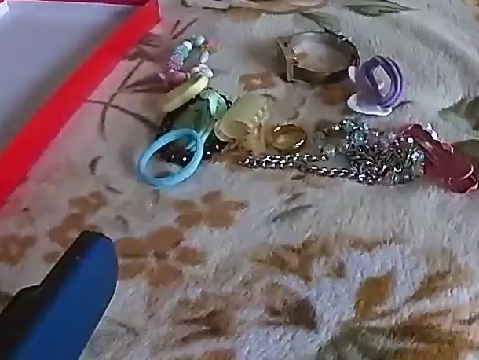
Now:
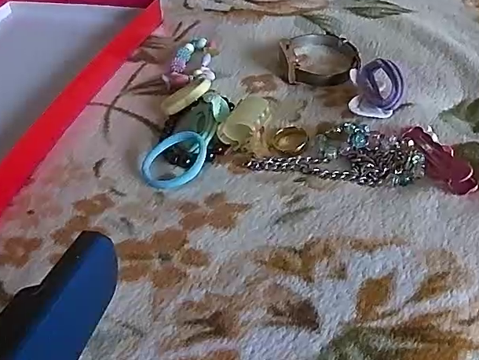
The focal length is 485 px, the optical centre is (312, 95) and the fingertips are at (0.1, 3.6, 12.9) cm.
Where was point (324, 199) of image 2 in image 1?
[323, 197]
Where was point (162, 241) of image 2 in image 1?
[157, 239]
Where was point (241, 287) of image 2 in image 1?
[238, 286]
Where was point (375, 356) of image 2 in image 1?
[374, 356]
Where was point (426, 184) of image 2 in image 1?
[426, 182]
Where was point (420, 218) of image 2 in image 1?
[420, 216]
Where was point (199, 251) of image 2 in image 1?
[195, 249]
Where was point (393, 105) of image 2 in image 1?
[392, 102]
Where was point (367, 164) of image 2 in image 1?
[366, 162]
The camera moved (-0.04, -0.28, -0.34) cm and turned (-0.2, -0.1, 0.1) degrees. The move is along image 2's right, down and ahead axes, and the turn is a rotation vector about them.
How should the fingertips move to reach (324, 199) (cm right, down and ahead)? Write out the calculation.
Same point in image 1: (323, 197)
Lens distortion: small
With the camera's turn undone = (323, 197) rotated by (0.2, 0.1, -0.1) degrees = (324, 195)
Shift in y = 195 − 199 = -4 px, too small to triangulate
Estimated depth ≈ 26.0 cm
Right of the camera = (x − centre x) × depth / focal length = (324 − 312) × 26.0 / 485 = 0.6 cm
Down from the camera = (y − centre y) × depth / focal length = (199 − 95) × 26.0 / 485 = 5.6 cm
From the fingertips = (right, down, depth) − fingertips = (0.6, 5.6, 26.0) − (0.1, 3.6, 12.9) = (0.5, 2.0, 13.1) cm
If I closed now, would that point be between the fingertips? no
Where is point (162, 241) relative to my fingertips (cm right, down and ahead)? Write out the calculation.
Same point in image 1: (157, 239)
Lens distortion: too large to triangulate
Estimated depth ≈ 23.0 cm
Right of the camera ≈ -7.6 cm
Down from the camera ≈ 7.4 cm
From the fingertips = (right, down, depth) − fingertips = (-7.6, 7.4, 23.0) − (0.1, 3.6, 12.9) = (-7.7, 3.8, 10.1) cm
If I closed now, would that point be between the fingertips? no
